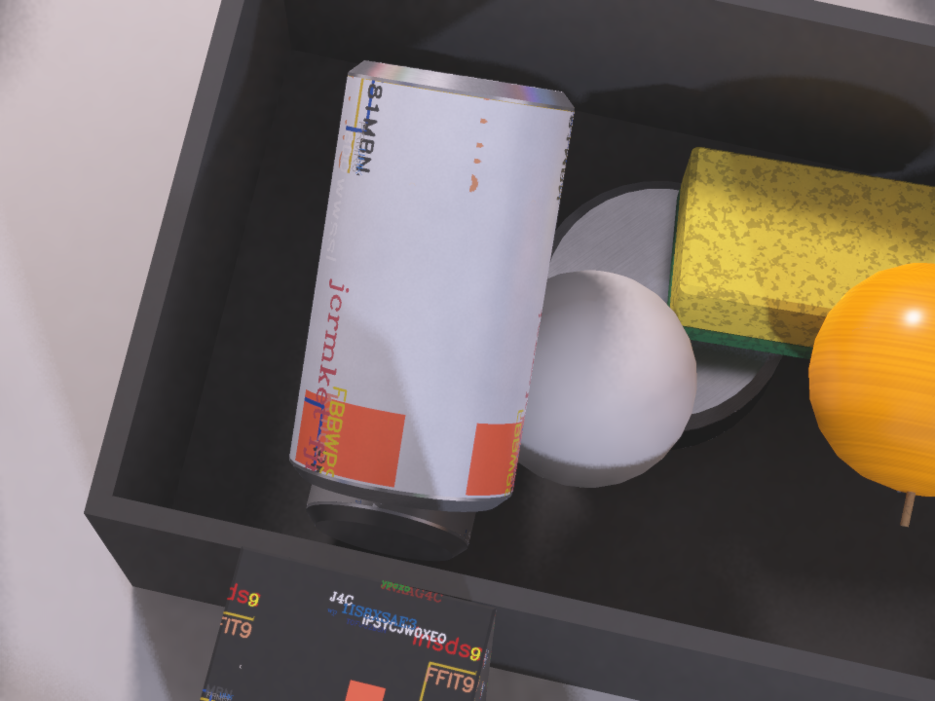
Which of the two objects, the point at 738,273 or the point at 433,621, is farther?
the point at 738,273

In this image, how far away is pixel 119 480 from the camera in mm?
749

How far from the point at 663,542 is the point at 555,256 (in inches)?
3.98

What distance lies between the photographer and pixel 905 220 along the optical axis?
0.824m

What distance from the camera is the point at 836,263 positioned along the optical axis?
0.812 m

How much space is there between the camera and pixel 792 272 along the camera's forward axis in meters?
0.808

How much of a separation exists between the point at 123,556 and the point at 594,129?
0.739 feet

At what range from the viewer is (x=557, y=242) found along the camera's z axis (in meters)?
0.850

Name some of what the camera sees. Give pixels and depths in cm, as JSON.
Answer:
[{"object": "can", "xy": [430, 287], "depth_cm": 72.7}]

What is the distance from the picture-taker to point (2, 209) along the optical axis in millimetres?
891

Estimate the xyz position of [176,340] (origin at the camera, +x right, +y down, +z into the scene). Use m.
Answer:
(-0.088, -0.003, 0.796)

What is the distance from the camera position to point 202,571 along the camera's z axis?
31.33 inches

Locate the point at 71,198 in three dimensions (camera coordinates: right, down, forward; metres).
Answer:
(-0.135, -0.052, 0.892)

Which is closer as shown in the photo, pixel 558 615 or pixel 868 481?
pixel 558 615

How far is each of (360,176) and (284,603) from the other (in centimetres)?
13.9

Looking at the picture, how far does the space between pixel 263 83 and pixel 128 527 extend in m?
0.179

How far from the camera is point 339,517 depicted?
815mm

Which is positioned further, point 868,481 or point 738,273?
point 868,481
